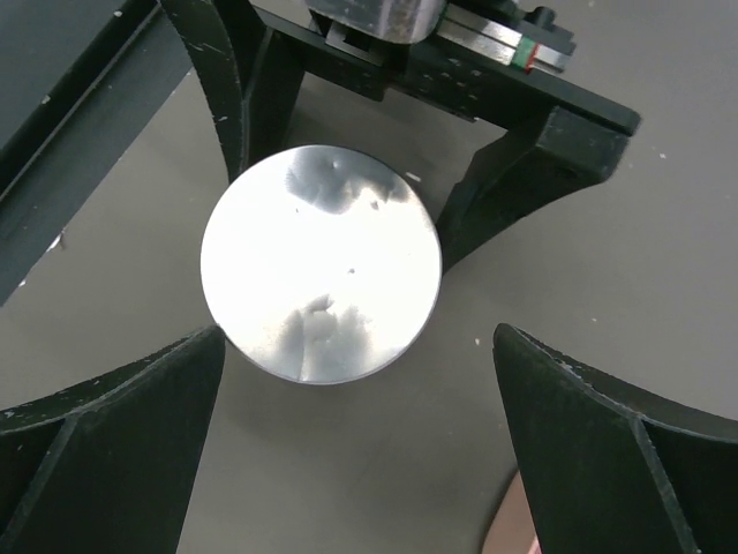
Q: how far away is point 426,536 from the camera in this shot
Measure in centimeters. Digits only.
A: 22.1
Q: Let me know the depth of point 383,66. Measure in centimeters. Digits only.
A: 15.4
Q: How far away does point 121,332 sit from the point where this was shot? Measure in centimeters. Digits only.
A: 20.7
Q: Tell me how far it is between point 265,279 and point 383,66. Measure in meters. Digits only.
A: 0.083
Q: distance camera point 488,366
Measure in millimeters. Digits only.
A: 230
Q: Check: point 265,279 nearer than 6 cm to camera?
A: no
